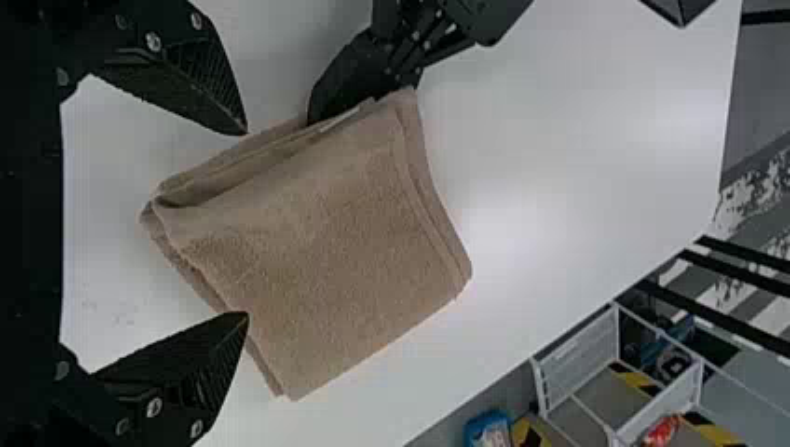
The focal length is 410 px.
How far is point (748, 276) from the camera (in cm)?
185.3
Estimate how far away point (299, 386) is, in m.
0.305
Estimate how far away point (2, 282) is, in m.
0.087
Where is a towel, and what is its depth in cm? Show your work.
Location: (302, 231)
Edges: (208, 301), (433, 188)
Apparent span = √((433 − 208)² + (301 − 188)²) = 252 px
Physical span ≈ 18.6 cm
Distance from the camera = focal length × physical span ÷ apparent span = 410 × 18.6 ÷ 252 = 30.3 cm
